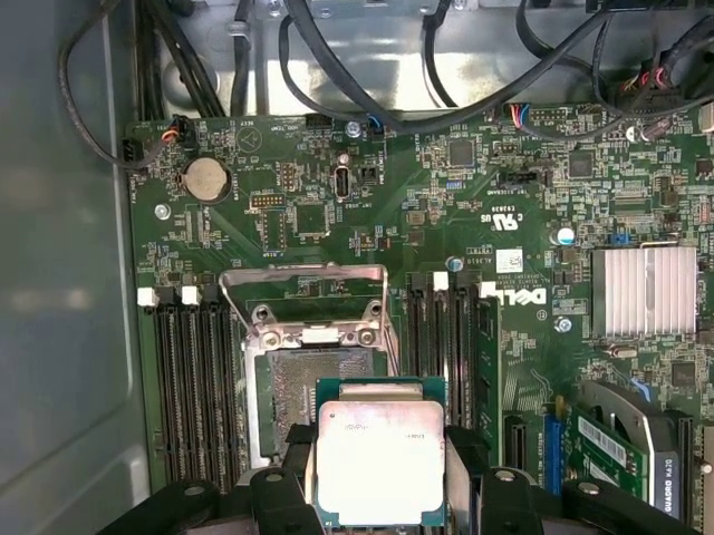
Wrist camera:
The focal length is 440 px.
distance from camera to point (221, 300)?
=> Somewhere near 216 mm.
In three-dimensional space, how far apart are the finned heatsink at pixel (644, 292) and the open socket at pixel (292, 385)?
=> It's about 177 mm.
Which is at less depth: the finned heatsink at pixel (644, 292) or the cpu at pixel (379, 463)?
=> The cpu sits closer.
Has point (443, 346) got more than 100 mm of space between it and the camera?
=> yes
